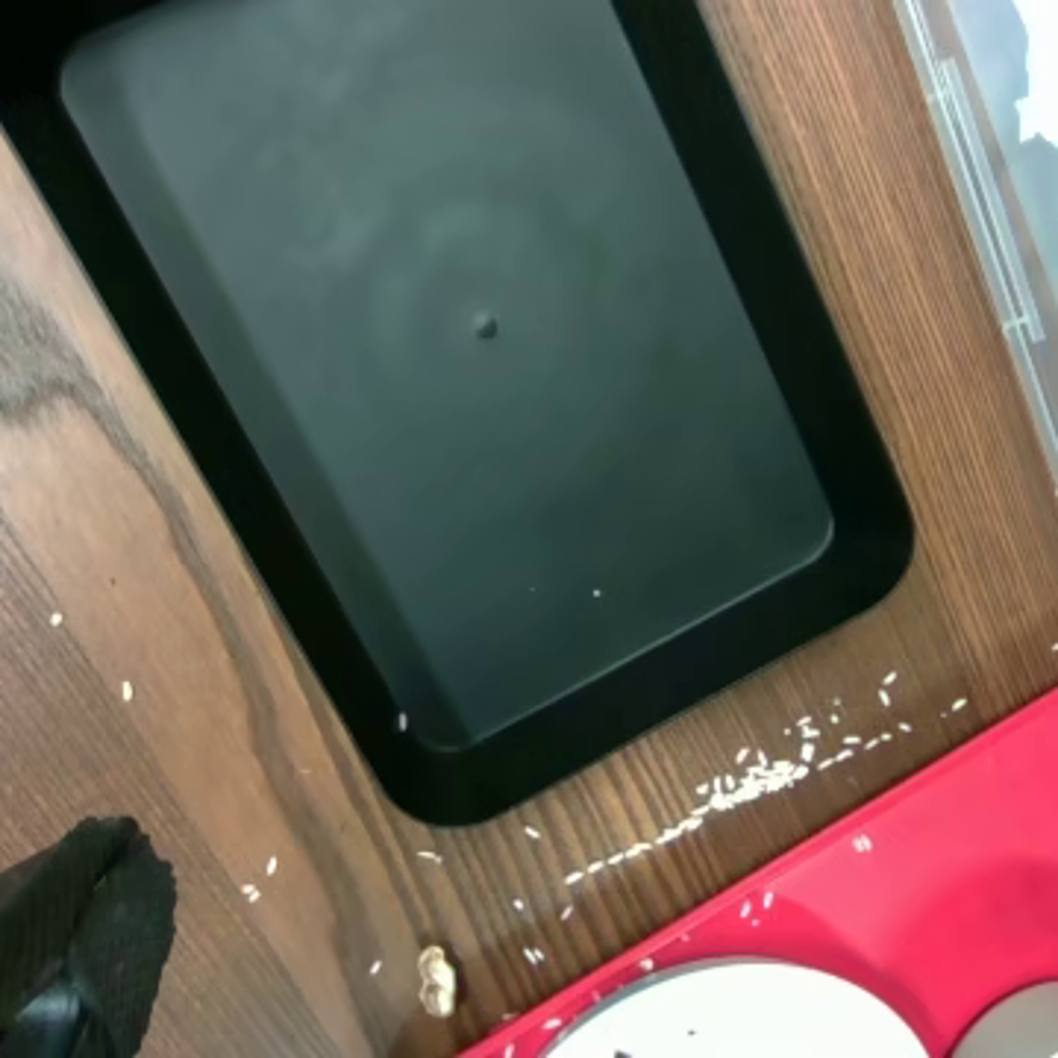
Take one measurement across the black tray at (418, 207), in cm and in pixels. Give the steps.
True size ≈ 20.8 cm
Edges: (182, 435), (744, 120)
Apparent size = √((744 - 182)² + (435 - 120)²) = 644 px
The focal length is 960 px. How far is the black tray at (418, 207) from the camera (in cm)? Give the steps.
Distance = focal length · true size / apparent size = 960 · 20.8 / 644 = 31.0 cm
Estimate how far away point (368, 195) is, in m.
0.299
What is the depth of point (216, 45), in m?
0.285
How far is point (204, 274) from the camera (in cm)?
29.2
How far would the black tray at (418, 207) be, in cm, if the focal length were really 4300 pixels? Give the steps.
Distance = focal length · true size / apparent size = 4300 · 20.8 / 644 = 138.9 cm
